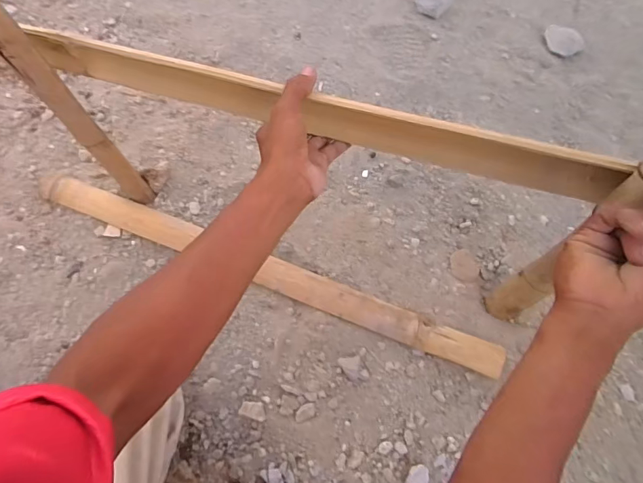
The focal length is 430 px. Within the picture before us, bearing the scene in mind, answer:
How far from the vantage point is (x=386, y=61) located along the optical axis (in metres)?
0.87

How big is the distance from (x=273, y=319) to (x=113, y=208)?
0.33 metres

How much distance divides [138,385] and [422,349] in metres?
0.45

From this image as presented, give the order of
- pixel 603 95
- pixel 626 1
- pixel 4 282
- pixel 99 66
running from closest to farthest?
pixel 99 66
pixel 4 282
pixel 603 95
pixel 626 1

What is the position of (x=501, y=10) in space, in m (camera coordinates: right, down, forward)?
(0.394, -0.506, 0.945)

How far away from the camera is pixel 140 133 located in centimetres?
80.9

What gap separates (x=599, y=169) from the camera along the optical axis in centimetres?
40.2

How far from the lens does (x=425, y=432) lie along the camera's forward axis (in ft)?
2.05

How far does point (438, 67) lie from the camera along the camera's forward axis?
0.86 m

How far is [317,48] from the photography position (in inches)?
33.95

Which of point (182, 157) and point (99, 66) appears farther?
point (182, 157)

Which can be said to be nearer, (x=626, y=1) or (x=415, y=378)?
(x=415, y=378)

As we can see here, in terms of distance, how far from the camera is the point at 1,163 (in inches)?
31.48

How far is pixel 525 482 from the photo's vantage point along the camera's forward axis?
321mm

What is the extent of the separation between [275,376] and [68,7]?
958 millimetres

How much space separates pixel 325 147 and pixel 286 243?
0.885 feet

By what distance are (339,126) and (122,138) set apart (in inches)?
20.51

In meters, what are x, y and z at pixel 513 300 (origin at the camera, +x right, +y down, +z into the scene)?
(0.279, 0.085, 0.626)

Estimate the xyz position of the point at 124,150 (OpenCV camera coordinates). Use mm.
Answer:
(-362, -166, 793)

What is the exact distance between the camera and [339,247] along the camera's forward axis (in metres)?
0.71

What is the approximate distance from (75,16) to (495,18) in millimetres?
930

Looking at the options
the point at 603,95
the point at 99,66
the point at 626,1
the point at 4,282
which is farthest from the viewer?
the point at 626,1

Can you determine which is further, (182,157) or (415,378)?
(182,157)
